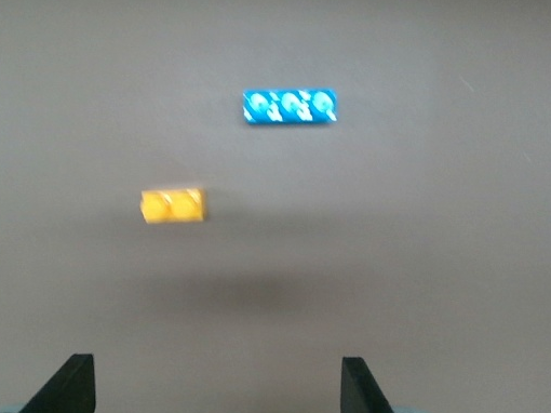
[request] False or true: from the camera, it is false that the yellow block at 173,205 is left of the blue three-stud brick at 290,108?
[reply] false
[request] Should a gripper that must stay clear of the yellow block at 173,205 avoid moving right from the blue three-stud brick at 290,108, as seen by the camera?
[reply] no
